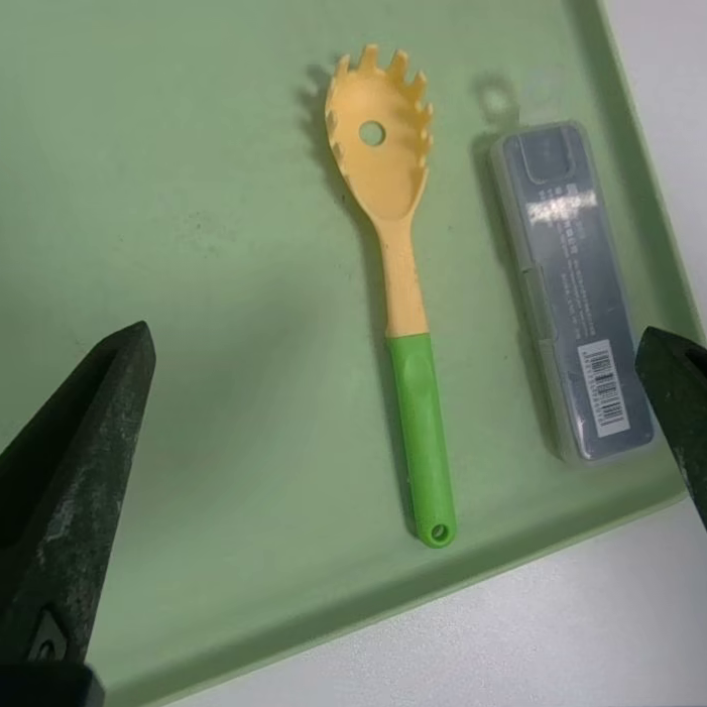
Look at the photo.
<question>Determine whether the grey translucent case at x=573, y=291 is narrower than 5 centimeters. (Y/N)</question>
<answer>Y</answer>
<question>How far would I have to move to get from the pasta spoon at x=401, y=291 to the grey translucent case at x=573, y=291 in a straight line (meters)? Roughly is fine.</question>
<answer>Approximately 0.06 meters</answer>
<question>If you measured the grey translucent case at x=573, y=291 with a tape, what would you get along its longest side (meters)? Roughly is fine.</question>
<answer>Approximately 0.12 meters</answer>
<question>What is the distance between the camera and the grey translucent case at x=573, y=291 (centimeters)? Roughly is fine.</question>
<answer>Approximately 24 centimeters</answer>
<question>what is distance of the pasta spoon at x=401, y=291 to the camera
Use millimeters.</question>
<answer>Approximately 228 millimeters</answer>
